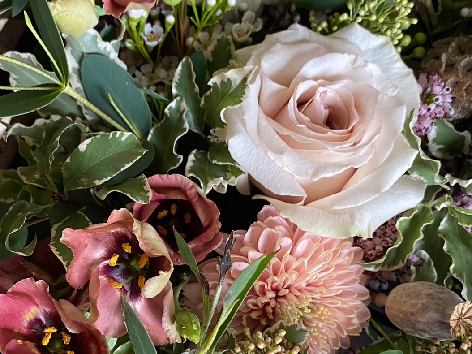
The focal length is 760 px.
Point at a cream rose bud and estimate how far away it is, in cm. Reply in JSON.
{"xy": [326, 127], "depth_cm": 30.5}
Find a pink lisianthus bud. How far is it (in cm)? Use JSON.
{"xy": [123, 274], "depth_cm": 29.1}
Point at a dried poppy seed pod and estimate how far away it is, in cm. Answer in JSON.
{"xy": [422, 309], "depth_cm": 30.2}
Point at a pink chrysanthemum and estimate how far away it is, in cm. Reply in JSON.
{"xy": [298, 284], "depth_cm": 31.1}
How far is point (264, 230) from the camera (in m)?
0.306
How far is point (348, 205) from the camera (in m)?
0.297
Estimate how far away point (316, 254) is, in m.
0.311
